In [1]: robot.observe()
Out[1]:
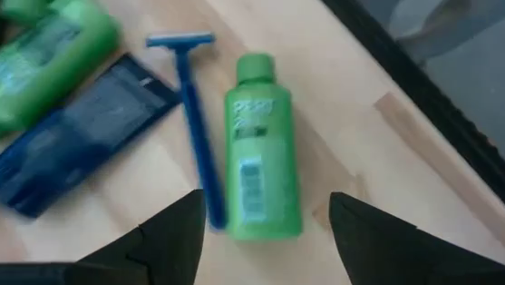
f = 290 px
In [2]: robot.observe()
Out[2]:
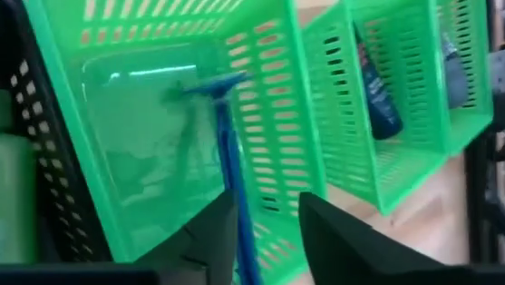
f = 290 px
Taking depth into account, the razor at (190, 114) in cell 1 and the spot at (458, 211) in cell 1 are 17 cm apart.
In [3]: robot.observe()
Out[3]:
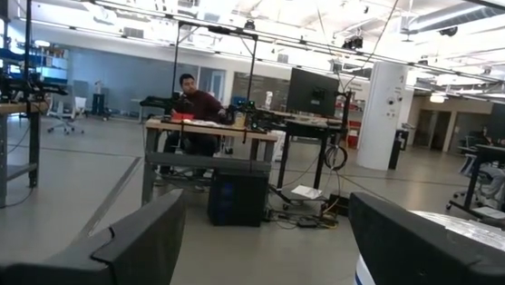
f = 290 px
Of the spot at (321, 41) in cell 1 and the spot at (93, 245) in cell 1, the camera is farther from the spot at (321, 41) in cell 1.
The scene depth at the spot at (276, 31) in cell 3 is 523 cm.
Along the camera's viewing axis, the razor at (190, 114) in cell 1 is 17 cm out.
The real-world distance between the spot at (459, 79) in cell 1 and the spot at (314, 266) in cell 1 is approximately 16 cm.
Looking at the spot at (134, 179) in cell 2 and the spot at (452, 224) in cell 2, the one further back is the spot at (452, 224) in cell 2.
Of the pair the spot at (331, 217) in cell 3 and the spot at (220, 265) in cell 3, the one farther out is the spot at (331, 217) in cell 3.
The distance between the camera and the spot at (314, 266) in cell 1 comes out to 16 cm.
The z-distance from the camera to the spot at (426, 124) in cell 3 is 558 cm.
